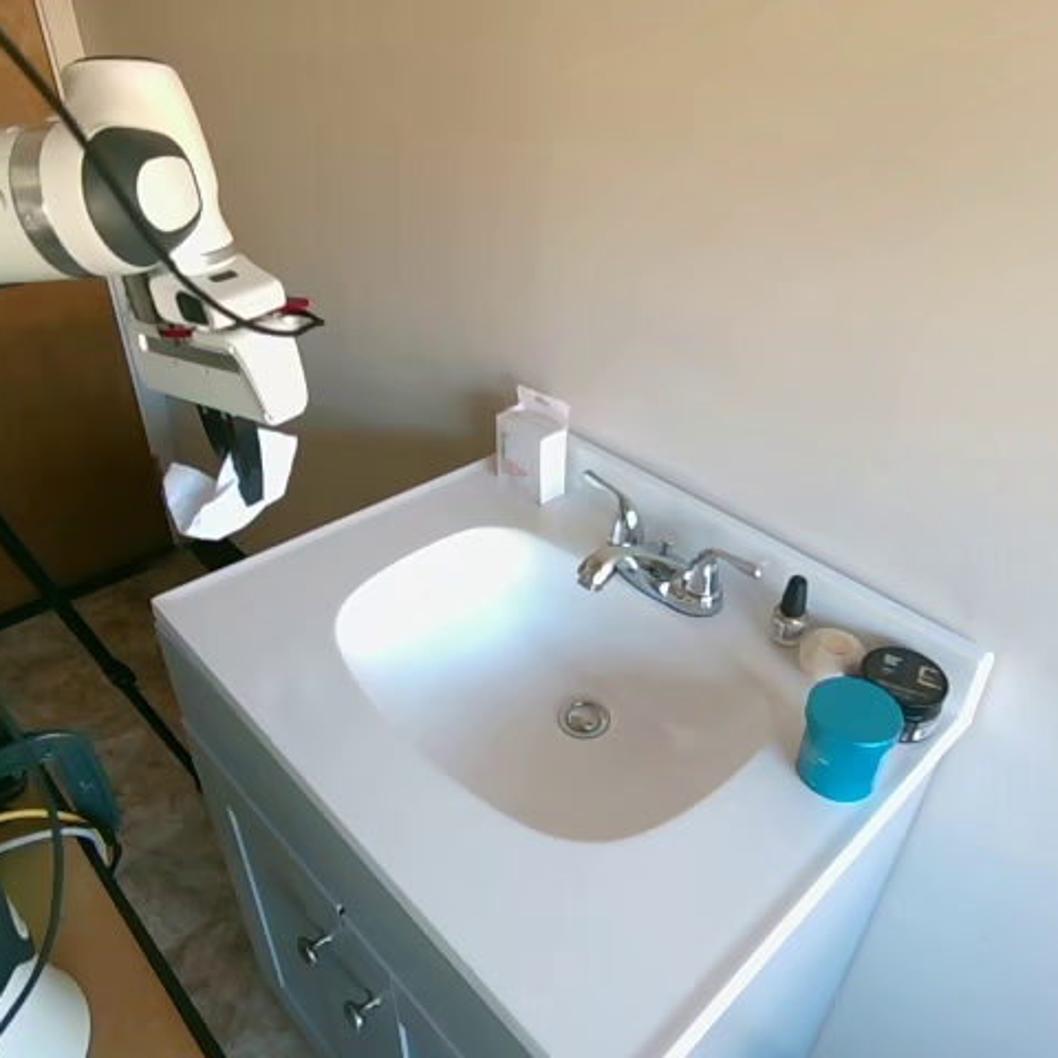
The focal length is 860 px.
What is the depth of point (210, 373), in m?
0.689
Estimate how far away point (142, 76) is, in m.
0.584
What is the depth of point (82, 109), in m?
0.550
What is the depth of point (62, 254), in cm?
54.8
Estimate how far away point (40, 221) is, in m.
0.532
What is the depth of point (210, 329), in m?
0.643
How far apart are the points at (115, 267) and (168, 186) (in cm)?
6.4
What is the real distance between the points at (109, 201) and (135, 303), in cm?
14.2
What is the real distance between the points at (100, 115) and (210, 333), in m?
0.155
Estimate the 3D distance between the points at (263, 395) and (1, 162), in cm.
21.3
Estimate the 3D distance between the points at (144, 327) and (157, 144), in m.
0.205
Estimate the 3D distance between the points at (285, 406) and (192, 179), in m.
0.169
